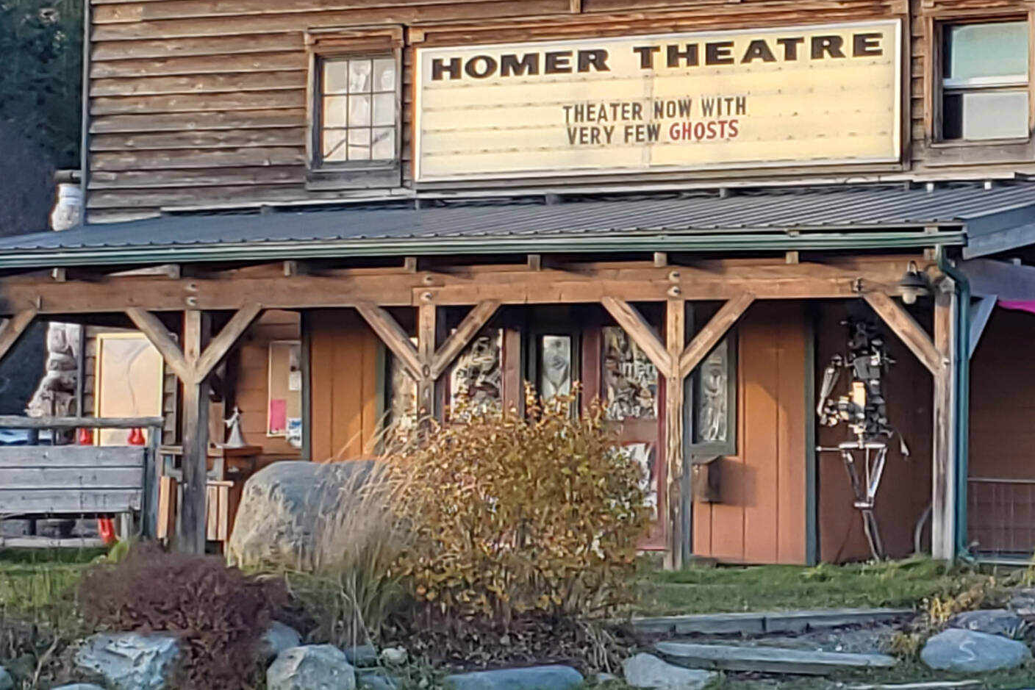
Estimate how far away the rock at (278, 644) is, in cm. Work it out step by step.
Endpoints: (261, 656), (299, 633)
Physical span ≈ 23.1 cm
Span in the image = √((299 - 261)² + (656 - 633)²) = 44 px
Focal length ≈ 2150 px
Distance = focal length × physical span / span in the image = 2150 × 23.1 / 44 = 1128.8 cm
